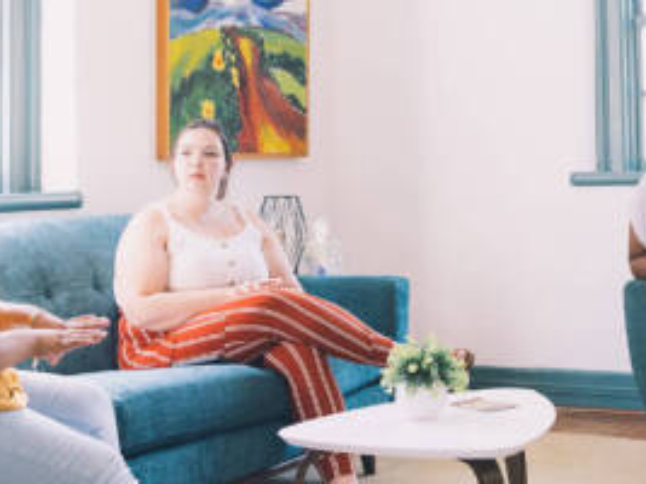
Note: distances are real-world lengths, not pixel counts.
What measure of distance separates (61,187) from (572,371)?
2.11 metres

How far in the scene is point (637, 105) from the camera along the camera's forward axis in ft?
15.3

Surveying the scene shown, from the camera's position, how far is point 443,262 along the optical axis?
502 cm

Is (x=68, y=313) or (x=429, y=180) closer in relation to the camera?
(x=68, y=313)

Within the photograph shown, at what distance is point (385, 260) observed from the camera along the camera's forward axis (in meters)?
5.17

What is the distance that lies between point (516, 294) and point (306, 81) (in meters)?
1.26

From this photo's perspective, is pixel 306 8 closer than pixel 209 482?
No

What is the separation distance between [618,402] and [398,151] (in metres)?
1.45

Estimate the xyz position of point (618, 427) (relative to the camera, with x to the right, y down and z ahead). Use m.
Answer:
(1.11, 0.70, 4.32)

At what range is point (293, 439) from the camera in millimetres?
2731

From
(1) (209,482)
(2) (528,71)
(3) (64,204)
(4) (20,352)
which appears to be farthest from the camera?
(2) (528,71)

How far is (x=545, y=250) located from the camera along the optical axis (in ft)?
15.6

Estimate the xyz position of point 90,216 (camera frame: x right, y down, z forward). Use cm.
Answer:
(-73, -8, 386)

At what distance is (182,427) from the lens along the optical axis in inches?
119

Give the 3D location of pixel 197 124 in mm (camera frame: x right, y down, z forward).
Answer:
(-386, -368, 3758)

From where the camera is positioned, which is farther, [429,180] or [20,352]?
[429,180]

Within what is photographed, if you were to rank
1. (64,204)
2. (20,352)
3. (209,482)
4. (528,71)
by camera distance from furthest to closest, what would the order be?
(528,71) → (64,204) → (209,482) → (20,352)

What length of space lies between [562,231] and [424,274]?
0.68m

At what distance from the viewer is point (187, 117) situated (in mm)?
4423

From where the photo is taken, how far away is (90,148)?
163 inches

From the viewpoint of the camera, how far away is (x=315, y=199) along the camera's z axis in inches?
203

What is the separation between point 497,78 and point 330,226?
3.29 feet

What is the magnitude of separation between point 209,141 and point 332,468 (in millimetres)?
1140
